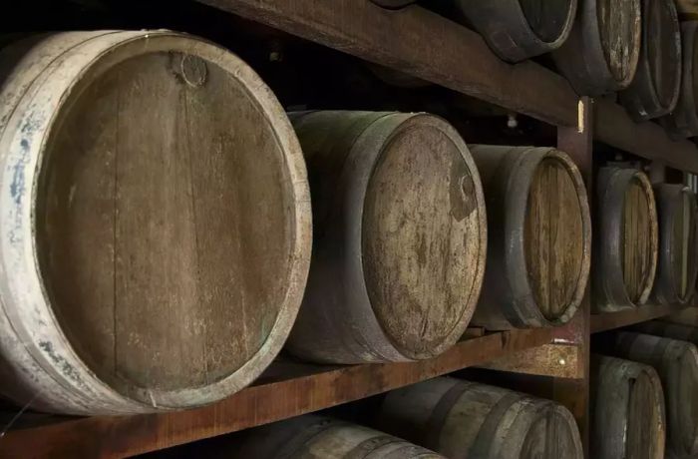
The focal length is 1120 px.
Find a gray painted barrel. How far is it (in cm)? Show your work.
Location: (389, 236)
Edges: (383, 360), (393, 113)
Apparent span = √((393 − 383)² + (360 − 113)²) = 247 px
True span ≈ 61.0 cm
Depth = focal length × true span / apparent span = 1120 × 61.0 / 247 = 276.6 cm
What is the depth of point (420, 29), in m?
3.085
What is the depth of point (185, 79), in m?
2.228
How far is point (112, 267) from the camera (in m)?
2.106
